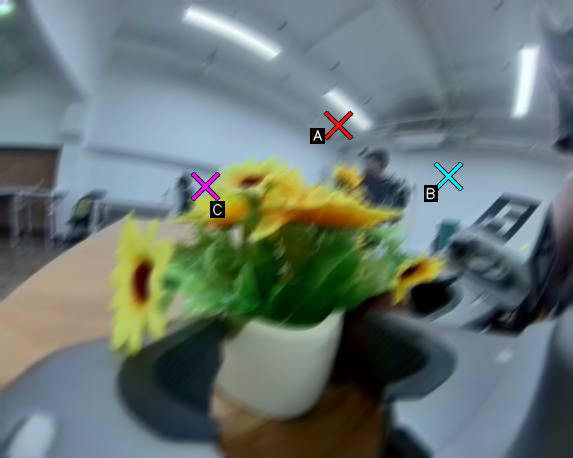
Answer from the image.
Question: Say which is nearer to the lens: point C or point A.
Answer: Point C.

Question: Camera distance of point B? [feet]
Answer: About 8.5 feet.

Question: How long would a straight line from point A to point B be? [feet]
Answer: About 9.2 feet.

